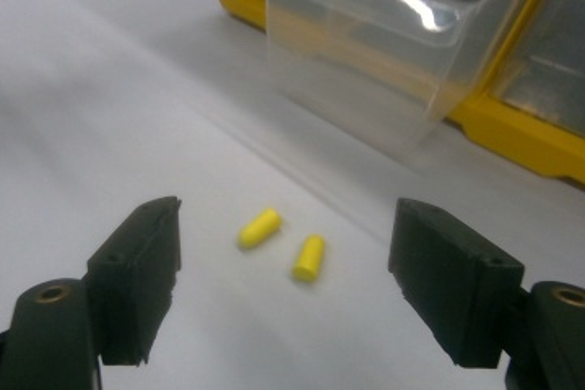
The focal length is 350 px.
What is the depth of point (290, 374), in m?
0.15
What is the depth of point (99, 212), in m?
0.21
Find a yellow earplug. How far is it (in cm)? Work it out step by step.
Position in the image: (264, 225)
Edge pixels: (240, 243), (277, 215)
Apparent size = √((277 − 240)² + (243 − 215)²) = 46 px
True size ≈ 2.5 cm
Depth = focal length × true size / apparent size = 350 × 2.5 / 46 = 19.0 cm
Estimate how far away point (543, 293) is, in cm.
6.2
